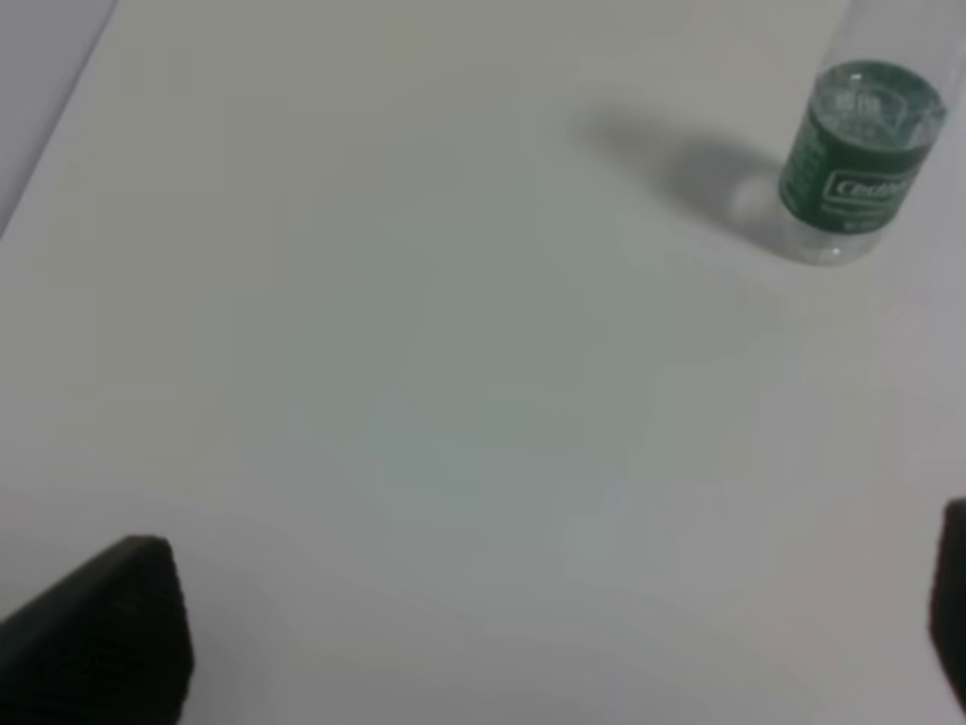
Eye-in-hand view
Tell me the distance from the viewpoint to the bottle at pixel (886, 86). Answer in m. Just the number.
0.351
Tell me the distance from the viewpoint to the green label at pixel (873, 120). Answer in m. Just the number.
0.358
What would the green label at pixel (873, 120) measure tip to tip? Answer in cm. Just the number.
7.6
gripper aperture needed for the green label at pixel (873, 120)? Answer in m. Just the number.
0.049
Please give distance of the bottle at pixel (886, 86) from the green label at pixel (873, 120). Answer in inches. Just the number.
0.5
